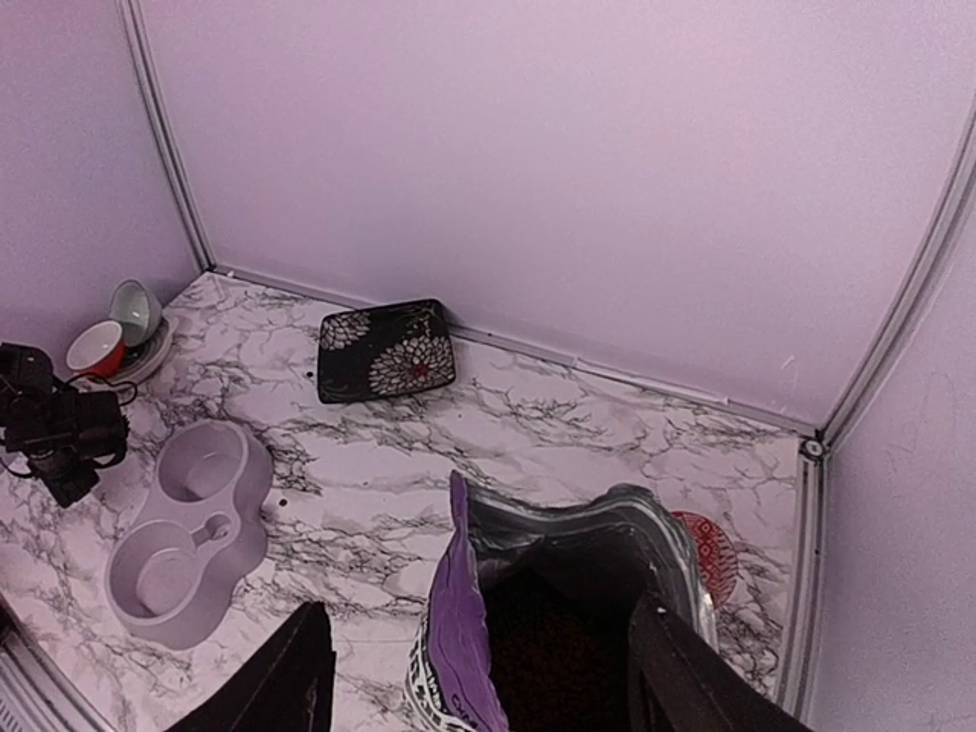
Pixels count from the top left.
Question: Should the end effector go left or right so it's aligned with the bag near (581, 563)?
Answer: right

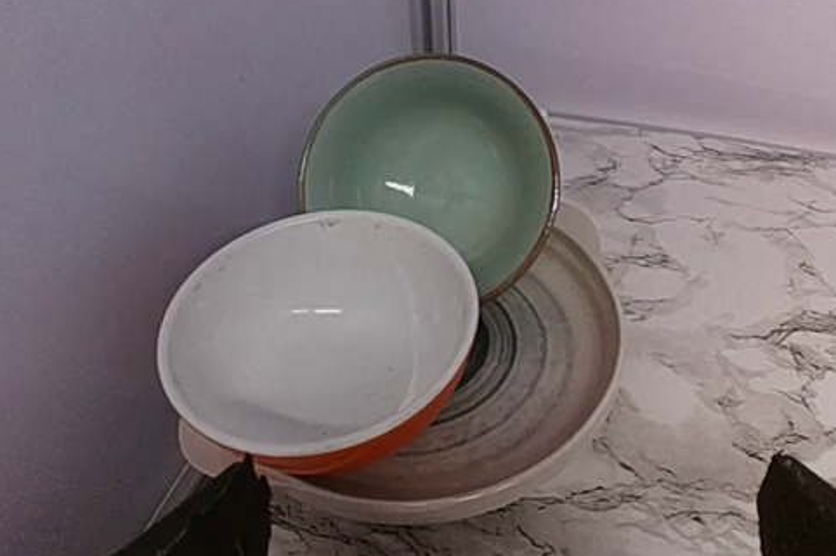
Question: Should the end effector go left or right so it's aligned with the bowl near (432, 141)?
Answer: left

